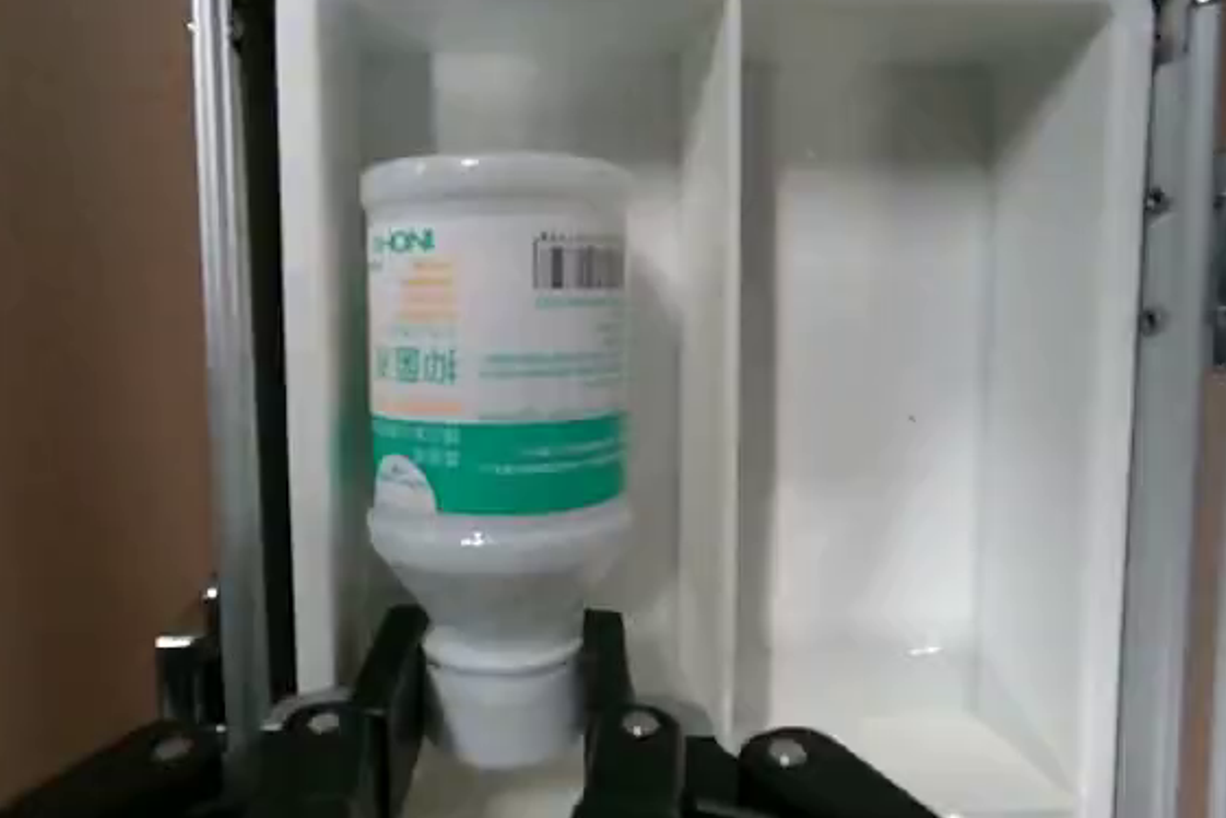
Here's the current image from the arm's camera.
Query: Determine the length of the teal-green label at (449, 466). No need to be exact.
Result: 39 mm
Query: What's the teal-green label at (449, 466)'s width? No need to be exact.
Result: 13 mm
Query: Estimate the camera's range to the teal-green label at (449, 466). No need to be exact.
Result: 125 mm
